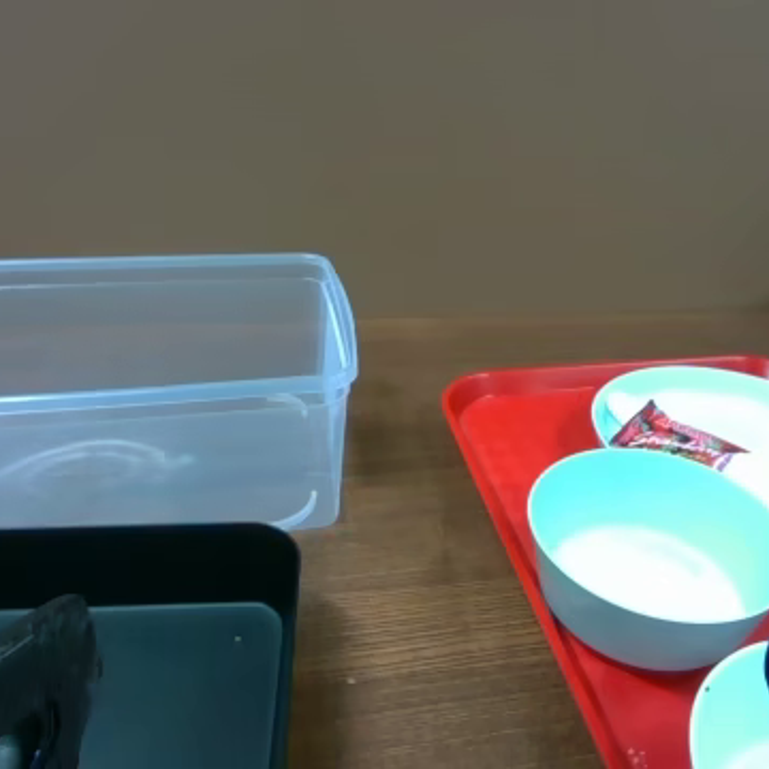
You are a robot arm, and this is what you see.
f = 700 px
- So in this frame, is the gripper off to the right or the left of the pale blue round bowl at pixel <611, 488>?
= left
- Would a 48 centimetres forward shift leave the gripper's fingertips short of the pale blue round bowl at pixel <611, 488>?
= no
